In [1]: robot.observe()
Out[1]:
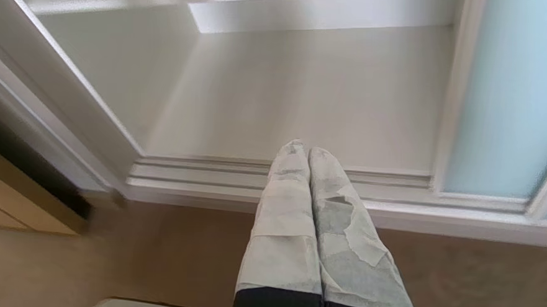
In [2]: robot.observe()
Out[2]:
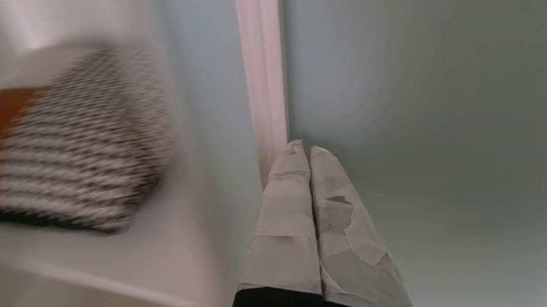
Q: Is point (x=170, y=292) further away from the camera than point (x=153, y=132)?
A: No
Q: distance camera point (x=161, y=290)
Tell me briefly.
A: Roughly 47.7 centimetres from the viewpoint.
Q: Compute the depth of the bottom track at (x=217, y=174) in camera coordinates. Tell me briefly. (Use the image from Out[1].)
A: 96.4 centimetres from the camera.
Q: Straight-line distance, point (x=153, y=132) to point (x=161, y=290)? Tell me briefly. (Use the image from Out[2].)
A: It comes to 21.3 centimetres.
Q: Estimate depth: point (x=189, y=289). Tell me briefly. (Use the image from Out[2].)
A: Roughly 47.5 centimetres from the viewpoint.
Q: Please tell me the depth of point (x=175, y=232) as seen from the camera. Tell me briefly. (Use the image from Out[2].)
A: Roughly 52.9 centimetres.
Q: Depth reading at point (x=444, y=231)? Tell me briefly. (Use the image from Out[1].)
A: I'd estimate 83.2 centimetres.
